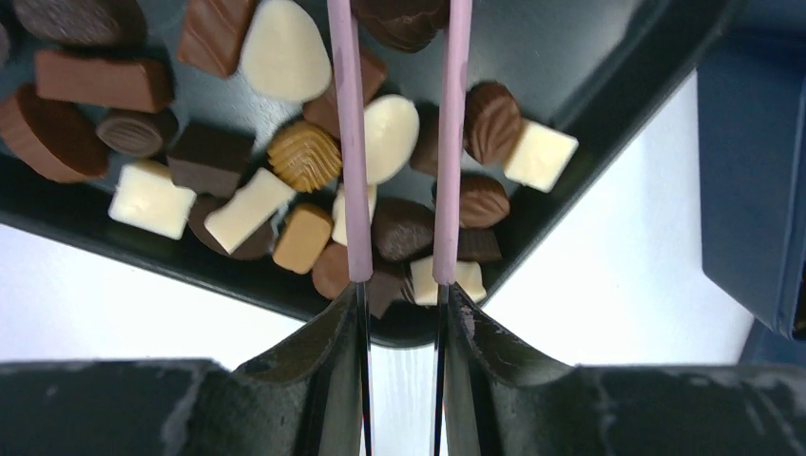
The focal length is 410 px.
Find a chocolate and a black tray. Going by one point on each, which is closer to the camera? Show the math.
Chocolate: at (48, 137), depth ≈ 14.5 cm
Black tray: at (591, 59), depth ≈ 18.2 cm
Compare the depths: 14.5 < 18.2
Closer to the camera: chocolate
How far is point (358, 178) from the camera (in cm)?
11.2
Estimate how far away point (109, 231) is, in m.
0.171
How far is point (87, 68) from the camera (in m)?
0.136
